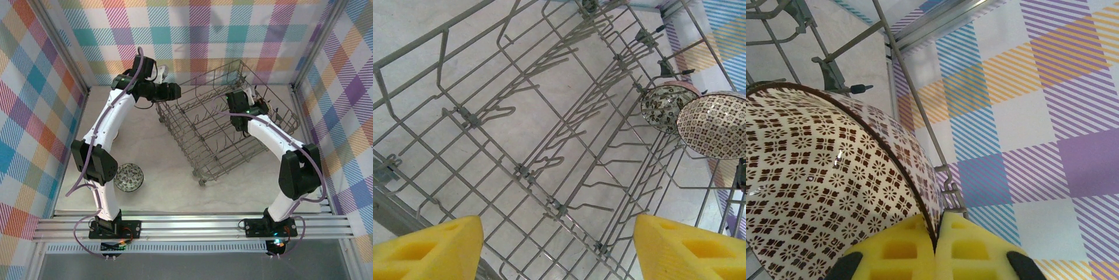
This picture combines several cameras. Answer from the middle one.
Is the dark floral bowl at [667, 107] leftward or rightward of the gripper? Right
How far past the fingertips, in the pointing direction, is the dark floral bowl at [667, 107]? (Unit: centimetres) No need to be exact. About 35 centimetres
